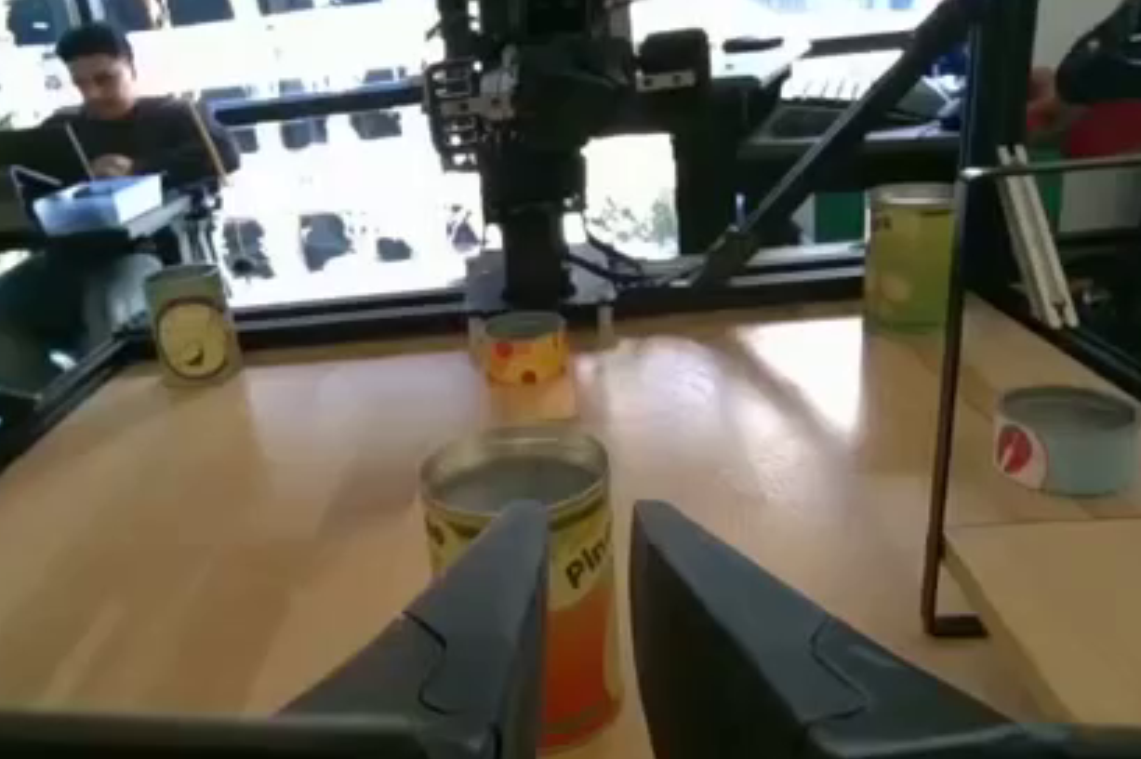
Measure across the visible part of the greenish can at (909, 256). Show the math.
True span ≈ 10.3 cm
Edge pixels: (909, 185), (909, 330)
Span in the image = 330 - 185 = 145 px
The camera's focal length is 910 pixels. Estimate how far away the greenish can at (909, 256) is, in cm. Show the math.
Depth = focal length * true span / span in the image = 910 * 10.3 / 145 = 64.6 cm
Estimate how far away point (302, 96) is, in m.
2.749
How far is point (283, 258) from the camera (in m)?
2.897
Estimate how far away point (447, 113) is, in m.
0.557
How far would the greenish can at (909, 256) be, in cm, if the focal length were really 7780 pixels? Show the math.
Depth = focal length * true span / span in the image = 7780 * 10.3 / 145 = 552.6 cm
